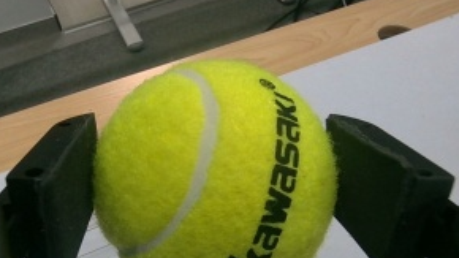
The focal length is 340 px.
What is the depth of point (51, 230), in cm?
7.9
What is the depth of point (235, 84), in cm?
9.1
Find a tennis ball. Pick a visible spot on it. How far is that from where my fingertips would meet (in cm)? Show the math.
Where the fingertips would meet: at (203, 153), depth ≈ 10.8 cm
Tennis ball: at (214, 184), depth ≈ 8.1 cm
Ahead = object depth − fingertip depth = 8.1 − 10.8 = -2.7 cm
Right of the fingertips ≈ 0.1 cm
Down from the fingertips ≈ 0.8 cm
Distance = √(ahead² + right² + down²) = √((-2.7)² + 0.1² + 0.8²) = 2.8 cm
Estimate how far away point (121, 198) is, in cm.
9.2
